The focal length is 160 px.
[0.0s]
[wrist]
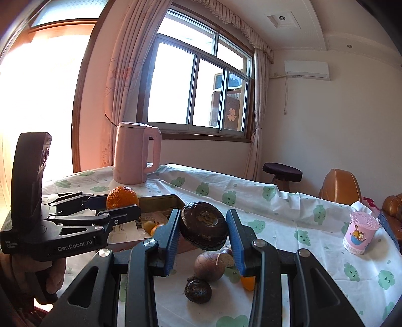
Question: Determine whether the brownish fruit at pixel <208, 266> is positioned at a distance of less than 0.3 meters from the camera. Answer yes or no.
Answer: Yes.

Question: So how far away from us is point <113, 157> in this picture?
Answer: Approximately 0.99 meters.

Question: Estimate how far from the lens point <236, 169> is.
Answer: Approximately 2.31 meters.

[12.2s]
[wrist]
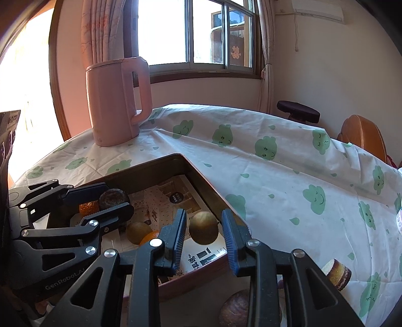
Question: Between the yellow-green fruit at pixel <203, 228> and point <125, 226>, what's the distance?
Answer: Approximately 0.12 meters.

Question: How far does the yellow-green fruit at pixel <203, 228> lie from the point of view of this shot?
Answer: Approximately 0.10 meters.

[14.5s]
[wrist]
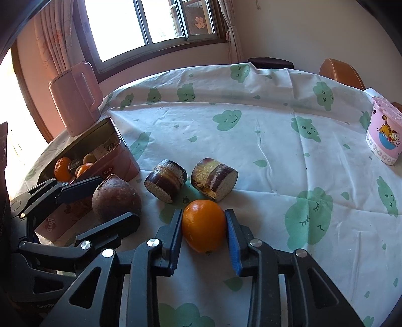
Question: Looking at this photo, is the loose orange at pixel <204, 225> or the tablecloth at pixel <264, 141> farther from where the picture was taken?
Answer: The tablecloth.

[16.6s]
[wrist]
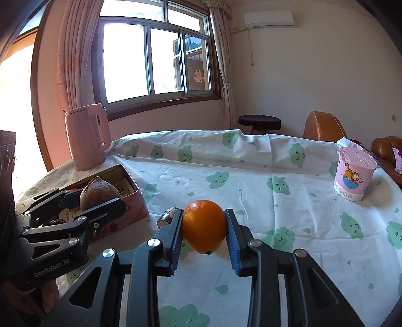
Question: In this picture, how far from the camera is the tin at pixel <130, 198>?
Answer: Approximately 0.21 meters.

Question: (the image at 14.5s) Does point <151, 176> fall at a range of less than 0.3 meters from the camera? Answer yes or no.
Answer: Yes.

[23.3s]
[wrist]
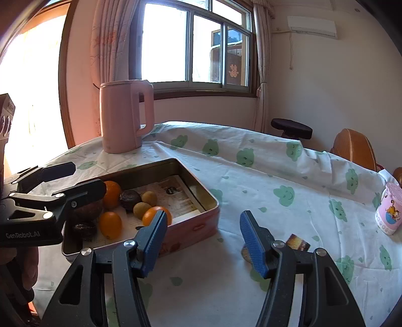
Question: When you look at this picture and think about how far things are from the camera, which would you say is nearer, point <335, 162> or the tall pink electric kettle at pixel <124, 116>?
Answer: Point <335, 162>.

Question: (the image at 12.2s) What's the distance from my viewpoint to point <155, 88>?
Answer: Approximately 1.02 meters.

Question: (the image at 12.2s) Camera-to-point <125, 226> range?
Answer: Approximately 0.16 meters.

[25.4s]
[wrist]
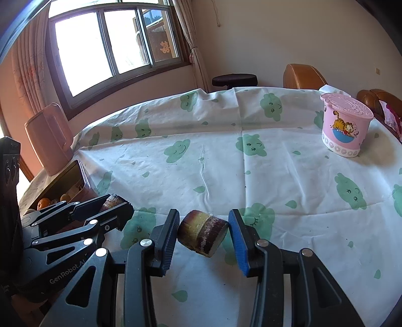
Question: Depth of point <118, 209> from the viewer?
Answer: Approximately 0.13 meters.

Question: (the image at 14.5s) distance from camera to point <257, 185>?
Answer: Approximately 0.14 meters.

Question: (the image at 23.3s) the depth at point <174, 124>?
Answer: Approximately 0.47 meters.

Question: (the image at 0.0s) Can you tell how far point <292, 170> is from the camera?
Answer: Approximately 1.89 meters.

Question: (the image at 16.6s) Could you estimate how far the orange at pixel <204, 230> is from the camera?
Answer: Approximately 0.10 meters.

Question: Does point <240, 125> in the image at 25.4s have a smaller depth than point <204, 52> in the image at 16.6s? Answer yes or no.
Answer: Yes.

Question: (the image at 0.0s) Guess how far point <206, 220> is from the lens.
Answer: Approximately 0.11 meters.

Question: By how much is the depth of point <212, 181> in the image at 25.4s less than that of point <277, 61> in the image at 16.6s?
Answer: 1.47 meters.

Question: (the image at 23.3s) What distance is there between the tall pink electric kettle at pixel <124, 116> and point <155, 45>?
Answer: Approximately 1.12 meters.

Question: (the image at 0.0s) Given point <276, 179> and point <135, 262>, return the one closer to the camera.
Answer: Point <135, 262>.

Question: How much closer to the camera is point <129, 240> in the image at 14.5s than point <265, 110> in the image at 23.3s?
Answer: 1.93 meters.

